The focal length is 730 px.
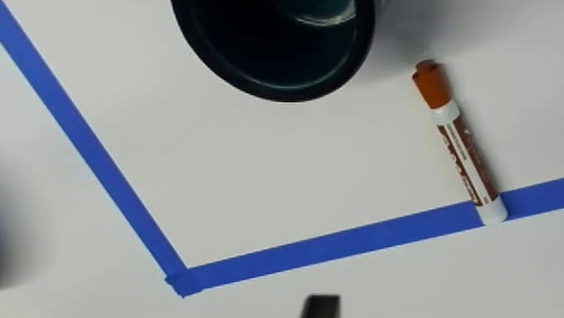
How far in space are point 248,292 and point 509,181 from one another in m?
0.245

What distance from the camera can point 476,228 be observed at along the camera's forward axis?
20.07 inches

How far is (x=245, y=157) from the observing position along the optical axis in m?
0.540

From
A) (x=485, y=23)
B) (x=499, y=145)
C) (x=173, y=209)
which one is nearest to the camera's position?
(x=485, y=23)

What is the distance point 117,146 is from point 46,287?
0.630ft

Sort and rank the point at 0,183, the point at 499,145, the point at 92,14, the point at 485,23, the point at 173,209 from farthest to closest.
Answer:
the point at 0,183
the point at 173,209
the point at 92,14
the point at 499,145
the point at 485,23

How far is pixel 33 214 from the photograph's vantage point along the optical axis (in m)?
0.640

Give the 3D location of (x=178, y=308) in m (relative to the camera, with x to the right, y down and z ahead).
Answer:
(-0.090, 0.131, 0.651)

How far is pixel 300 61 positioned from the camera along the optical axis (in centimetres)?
40.5

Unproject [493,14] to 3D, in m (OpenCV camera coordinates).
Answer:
(0.124, -0.085, 0.428)

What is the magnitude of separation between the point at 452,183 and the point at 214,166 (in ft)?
0.577

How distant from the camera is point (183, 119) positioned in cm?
54.0

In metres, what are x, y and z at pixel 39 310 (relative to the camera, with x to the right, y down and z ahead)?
(-0.222, 0.142, 0.709)

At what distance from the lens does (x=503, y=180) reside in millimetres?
482

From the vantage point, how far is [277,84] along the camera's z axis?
1.276 feet

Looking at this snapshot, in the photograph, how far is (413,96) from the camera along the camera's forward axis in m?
0.472

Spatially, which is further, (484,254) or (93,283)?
(93,283)

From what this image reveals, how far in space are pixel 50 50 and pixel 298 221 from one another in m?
0.207

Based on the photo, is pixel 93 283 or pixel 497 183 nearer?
pixel 497 183

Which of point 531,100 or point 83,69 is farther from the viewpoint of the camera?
point 83,69

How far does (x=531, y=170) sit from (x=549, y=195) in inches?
0.93

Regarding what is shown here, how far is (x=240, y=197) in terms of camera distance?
1.845 feet

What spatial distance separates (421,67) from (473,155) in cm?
6.8
